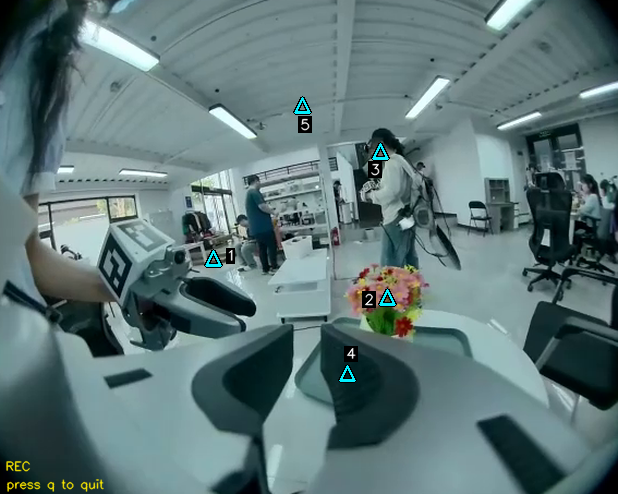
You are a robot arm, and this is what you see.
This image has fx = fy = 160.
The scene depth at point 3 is 117 cm.
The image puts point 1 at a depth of 370 cm.
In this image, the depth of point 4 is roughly 8 cm.
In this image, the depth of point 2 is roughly 26 cm.
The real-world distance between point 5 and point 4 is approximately 333 cm.
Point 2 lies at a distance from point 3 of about 133 cm.
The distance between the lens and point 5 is 228 cm.
